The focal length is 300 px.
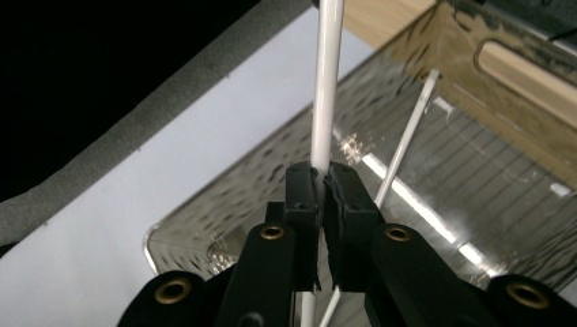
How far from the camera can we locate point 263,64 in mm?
313

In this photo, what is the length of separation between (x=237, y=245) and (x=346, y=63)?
0.200 metres

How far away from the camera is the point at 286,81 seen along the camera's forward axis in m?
0.299

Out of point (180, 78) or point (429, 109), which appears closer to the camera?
point (429, 109)

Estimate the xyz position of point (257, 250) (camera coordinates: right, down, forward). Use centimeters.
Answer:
(-0.6, 1.8, 6.2)

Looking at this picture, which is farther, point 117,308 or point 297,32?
point 297,32

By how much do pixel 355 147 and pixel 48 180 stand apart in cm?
139.9

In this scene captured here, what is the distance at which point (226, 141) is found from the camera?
29.3 cm

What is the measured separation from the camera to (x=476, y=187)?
21.6cm

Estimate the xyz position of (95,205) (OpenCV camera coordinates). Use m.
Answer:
(-0.200, 0.043, 0.306)

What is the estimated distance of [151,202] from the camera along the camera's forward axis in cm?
29.0

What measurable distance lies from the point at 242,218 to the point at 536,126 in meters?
0.231

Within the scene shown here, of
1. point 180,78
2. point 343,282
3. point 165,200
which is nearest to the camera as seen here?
point 343,282

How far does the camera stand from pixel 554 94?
7.20 inches

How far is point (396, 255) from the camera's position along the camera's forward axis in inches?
2.40

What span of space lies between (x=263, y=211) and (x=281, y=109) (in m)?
0.101

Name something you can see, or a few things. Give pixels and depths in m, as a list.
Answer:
- bin [490,184]: 0.215 m

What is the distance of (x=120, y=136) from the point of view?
3.867 feet
